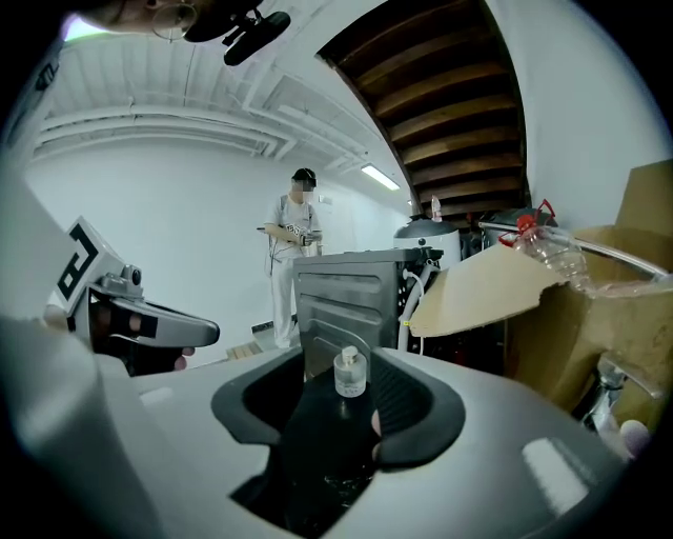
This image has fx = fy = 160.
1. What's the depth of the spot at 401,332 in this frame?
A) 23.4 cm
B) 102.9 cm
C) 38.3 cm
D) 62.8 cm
C)
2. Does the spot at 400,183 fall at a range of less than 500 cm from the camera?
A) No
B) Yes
B)
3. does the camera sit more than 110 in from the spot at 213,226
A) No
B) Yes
A)
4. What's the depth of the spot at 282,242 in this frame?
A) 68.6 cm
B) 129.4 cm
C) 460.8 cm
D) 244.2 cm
B)
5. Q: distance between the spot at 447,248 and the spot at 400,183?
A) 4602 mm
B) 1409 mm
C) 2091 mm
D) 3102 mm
D)
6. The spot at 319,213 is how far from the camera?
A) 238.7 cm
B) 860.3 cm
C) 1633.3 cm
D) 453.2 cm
A)
